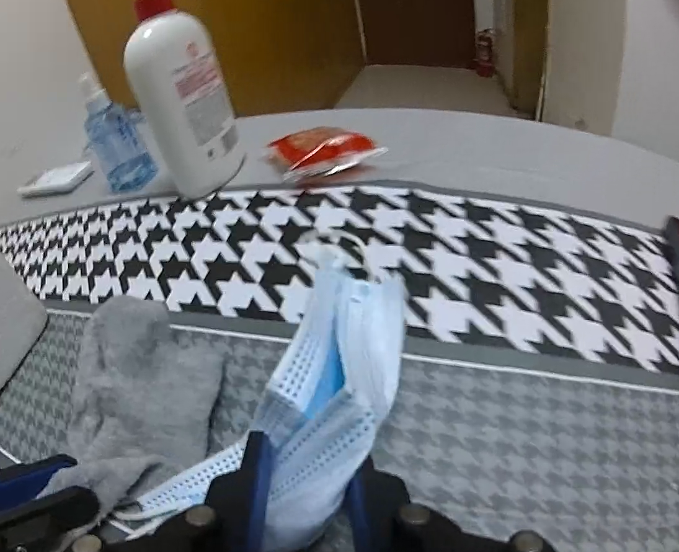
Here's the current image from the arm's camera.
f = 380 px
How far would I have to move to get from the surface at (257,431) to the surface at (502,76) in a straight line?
The distance separating the surface at (257,431) and the surface at (502,76) is roughly 325.4 cm.
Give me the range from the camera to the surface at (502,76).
The image puts the surface at (502,76) at a depth of 254.8 cm.
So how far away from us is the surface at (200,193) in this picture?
The surface at (200,193) lies at roughly 27.5 cm from the camera.
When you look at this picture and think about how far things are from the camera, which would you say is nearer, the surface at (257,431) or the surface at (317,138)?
Of the surface at (257,431) and the surface at (317,138), nearest the camera position is the surface at (257,431).
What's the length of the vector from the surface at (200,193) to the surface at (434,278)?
The distance from the surface at (200,193) to the surface at (434,278) is 18.8 cm.
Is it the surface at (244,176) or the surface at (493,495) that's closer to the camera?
Of the surface at (244,176) and the surface at (493,495), the camera is closer to the surface at (493,495).
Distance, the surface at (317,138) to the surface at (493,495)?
From the surface at (317,138) to the surface at (493,495) it is 24.6 cm.
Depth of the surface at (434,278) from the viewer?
The distance from the camera to the surface at (434,278) is 18.8 cm.
